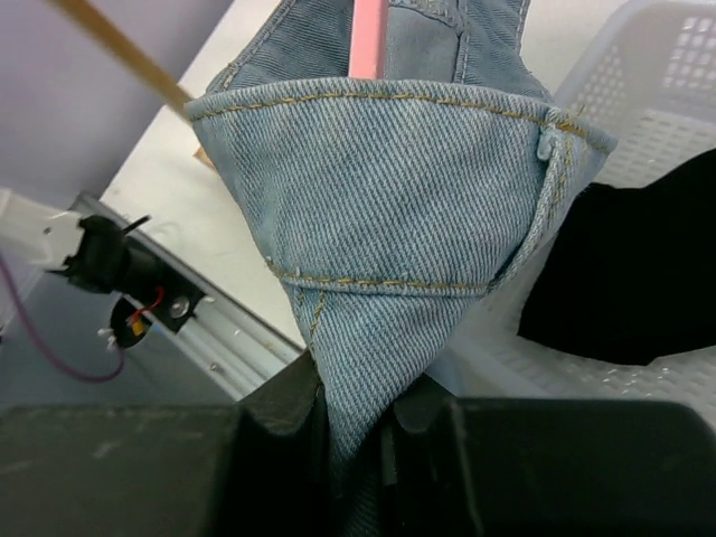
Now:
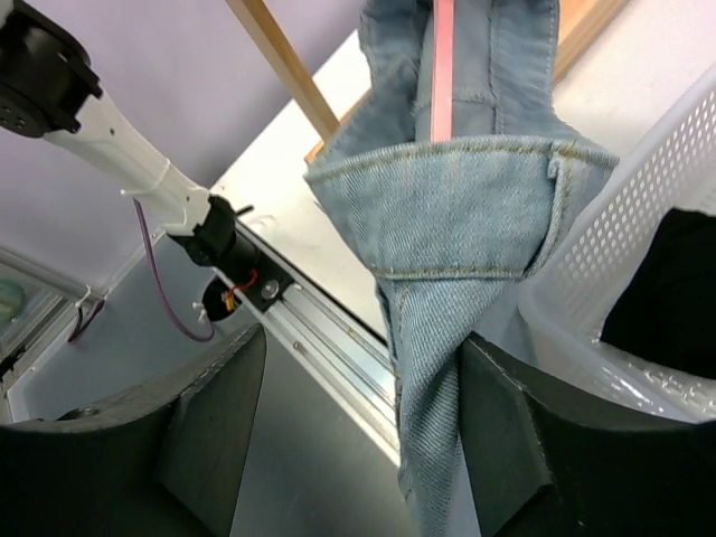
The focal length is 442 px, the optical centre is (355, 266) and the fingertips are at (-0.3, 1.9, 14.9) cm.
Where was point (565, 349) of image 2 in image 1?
[477, 365]
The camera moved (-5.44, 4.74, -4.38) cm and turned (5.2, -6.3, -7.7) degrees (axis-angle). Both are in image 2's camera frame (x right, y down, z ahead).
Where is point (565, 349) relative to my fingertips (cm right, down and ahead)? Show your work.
Match in image 1: (477, 365)
Lens distortion: small
With the camera's turn undone = (477, 365) rotated by (-5.2, 6.3, 7.7) degrees = (517, 433)
Parallax in y = 433 − 349 = 84 px
Pixels from centre = 433 − 266 = 167 px
Depth = (focal length × move down − pixels from centre × move ahead) / parallax = (442 × 4.74 − 167 × (-4.38)) / 84 = (2095.08 − (-731.46)) / 84 = 2826.54 / 84 = 33.6 cm
Right of the camera ≈ 16.2 cm
Down from the camera ≈ 6.4 cm
Offset = (right, down, depth) − fingertips = (16.2, 6.4, 33.6) − (-0.3, 1.9, 14.9) = (16.5, 4.5, 18.7) cm
Between the fingers? no
